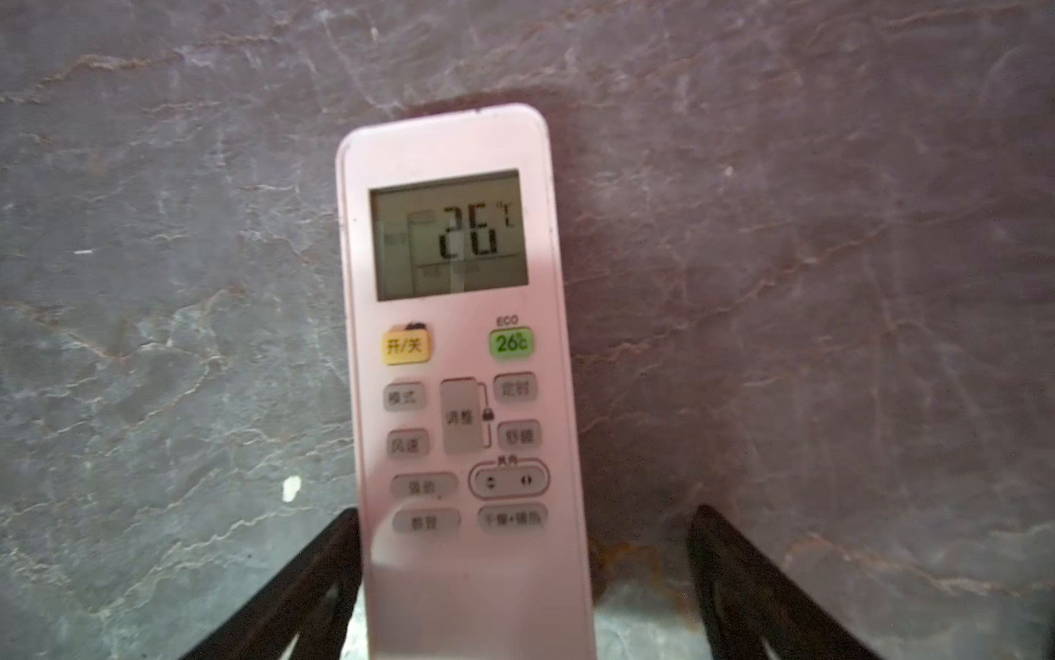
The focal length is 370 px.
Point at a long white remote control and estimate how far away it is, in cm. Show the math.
Position in the image: (463, 404)
Edges: (351, 398), (571, 380)
Apparent size = √((571 - 351)² + (398 - 380)²) = 221 px
Real size ≈ 5.4 cm
Distance = focal length × real size / apparent size = 370 × 5.4 / 221 = 9.0 cm
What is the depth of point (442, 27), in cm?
11.1
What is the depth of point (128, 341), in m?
0.12
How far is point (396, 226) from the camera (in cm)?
9.4
